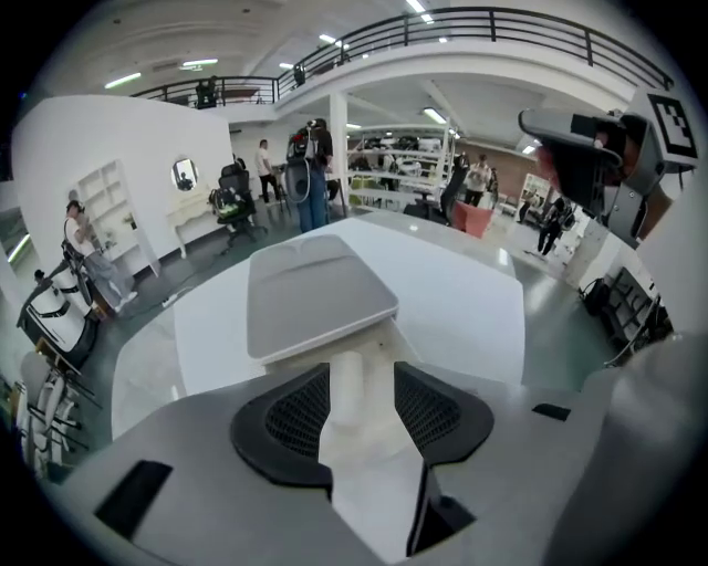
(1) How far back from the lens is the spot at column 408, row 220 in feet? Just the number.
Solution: 2.2
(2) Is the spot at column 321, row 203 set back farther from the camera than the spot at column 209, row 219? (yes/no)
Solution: No.
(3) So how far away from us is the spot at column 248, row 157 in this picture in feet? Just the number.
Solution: 11.2
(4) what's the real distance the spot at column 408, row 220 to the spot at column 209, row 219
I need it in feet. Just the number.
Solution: 10.9
